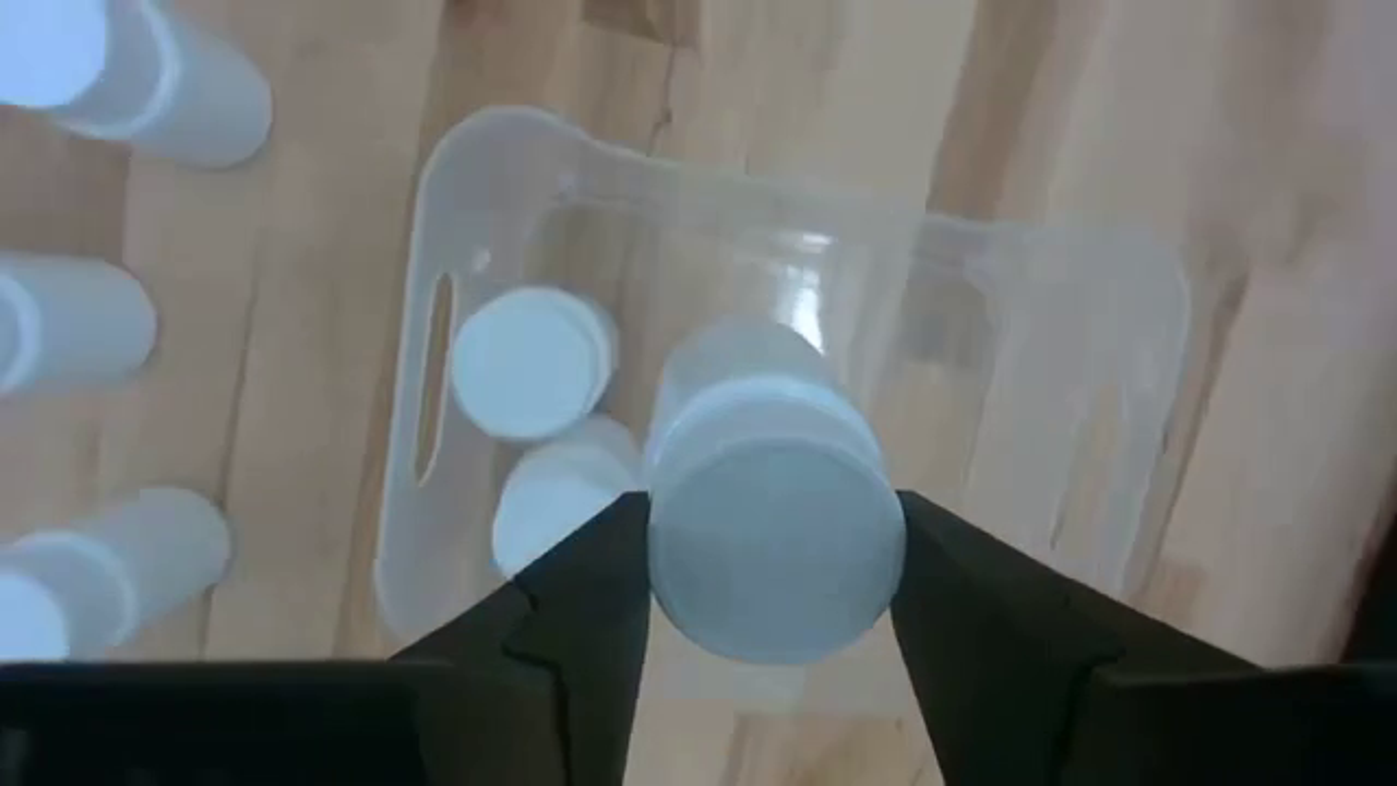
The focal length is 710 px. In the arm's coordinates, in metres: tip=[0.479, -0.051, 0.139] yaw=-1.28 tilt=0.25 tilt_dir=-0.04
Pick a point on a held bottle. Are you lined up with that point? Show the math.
Held bottle: at (769, 525)
Spot straight below the gripper: (766, 521)
Offset right in the picture ~ -0.002 m
Offset up in the picture ~ 0.004 m
Picture right, in the arm's axes = (cos(yaw), sin(yaw)) = (cos(-1.28), sin(-1.28)) = (0.287, -0.958)
Picture up, in the arm's axes = (-sin(yaw), cos(yaw)) = (0.958, 0.287)
Move = offset right * picture right + offset up * picture up = -0.002 * (0.287, -0.958) + 0.004 * (0.958, 0.287) = (0.003, 0.003) m
New position = tip + move = (0.479, -0.051) + (0.003, 0.003) = (0.482, -0.048) m
Distance to move = sqrt(0.003**2 + 0.003**2) = 0.004 m
Lined up (within 0.02 m)? 0.004 < 0.02, so yes
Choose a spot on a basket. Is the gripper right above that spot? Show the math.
Basket: at (1136, 415)
Spot straight below the gripper: (766, 521)
Offset right in the picture ~ 0.172 m
Offset up in the picture ~ -0.007 m, ignoring height (the point only appears above the landing spot because of the viewpoint)
Picture right, in the arm's axes = (cos(yaw), sin(yaw)) = (cos(-1.28), sin(-1.28)) = (0.287, -0.958)
Picture up, in the arm's axes = (-sin(yaw), cos(yaw)) = (0.958, 0.287)
Move = offset right * picture right + offset up * picture up = 0.172 * (0.287, -0.958) + (-0.007) * (0.958, 0.287) = (0.043, -0.167) m
New position = tip + move = (0.479, -0.051) + (0.043, -0.167) = (0.522, -0.218) m
Distance to move = sqrt(0.043**2 + (-0.167)**2) = 0.172 m
Lined up (within 0.02 m)? 0.172 >= 0.02, so no
